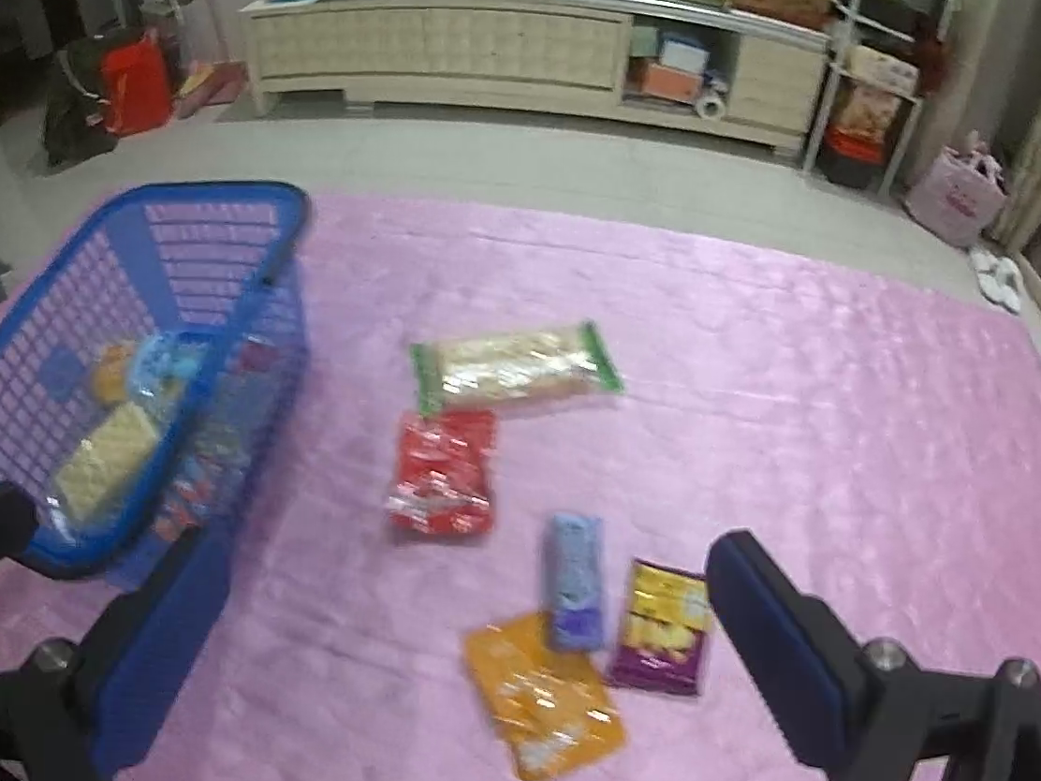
[request] Which image half, right or left, should the arm drop a lid in so it is on the other side from the part of the blue plastic basket at x=276, y=255? Return JSON.
[reply] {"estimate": "right"}
[request] Would pulling the blue plastic basket at x=276, y=255 to the left bring it closer to the centre of the photo? Return JSON.
[reply] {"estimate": "no"}
[request] Of the statements the green-ended cracker pack at x=517, y=369 is nearer or the orange pack at x=545, y=696 is nearer, regarding closeness to the lens, which one holds? Return JSON.
[reply] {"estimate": "the orange pack is nearer"}
[request] Using top-left origin pixel coordinates, which of the green-ended cracker pack at x=517, y=369 or the purple-and-yellow pack at x=662, y=625 has the minimum vertical coordinate? Return JSON.
[reply] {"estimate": "the green-ended cracker pack"}
